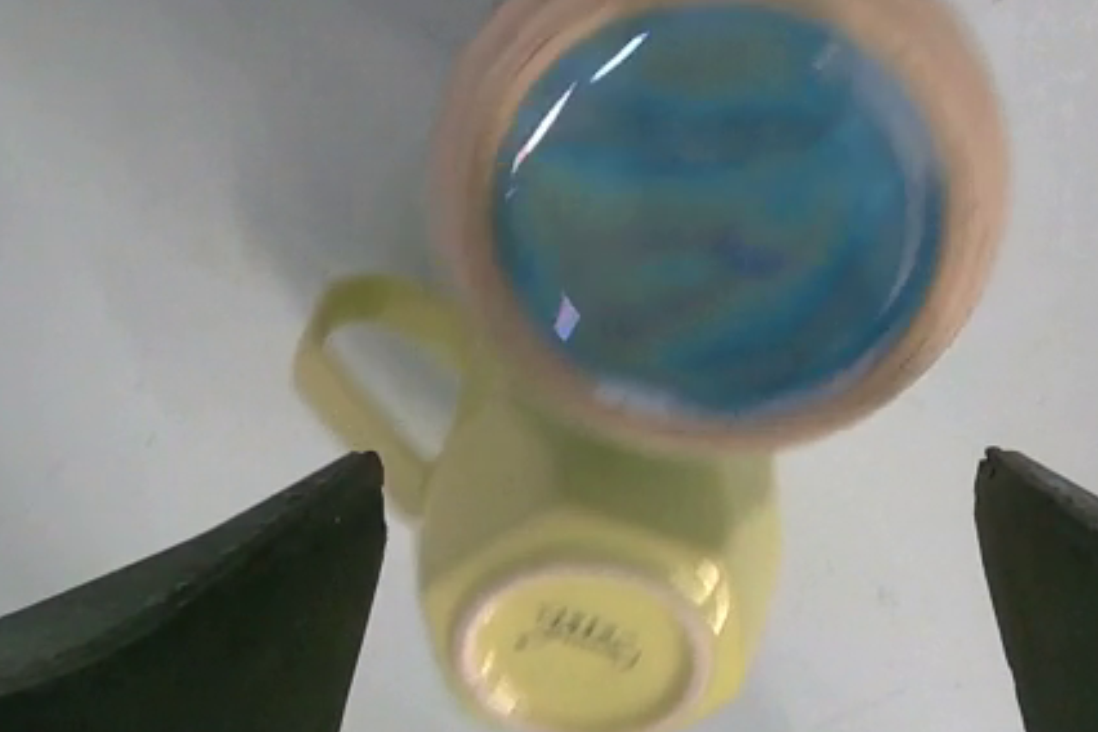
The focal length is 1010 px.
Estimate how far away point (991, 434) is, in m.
0.292
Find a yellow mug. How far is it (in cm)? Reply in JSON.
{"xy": [594, 568], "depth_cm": 17.5}
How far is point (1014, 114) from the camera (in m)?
0.247
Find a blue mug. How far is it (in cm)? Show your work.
Position in the image: (720, 140)
Edges: (476, 36), (995, 107)
Size in the image = sqrt((995 - 476)^2 + (107 - 36)^2) = 524 px
Real size: about 7.0 cm
Distance = focal length * real size / size in the image = 1010 * 7.0 / 524 = 13.5 cm
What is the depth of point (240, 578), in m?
0.103
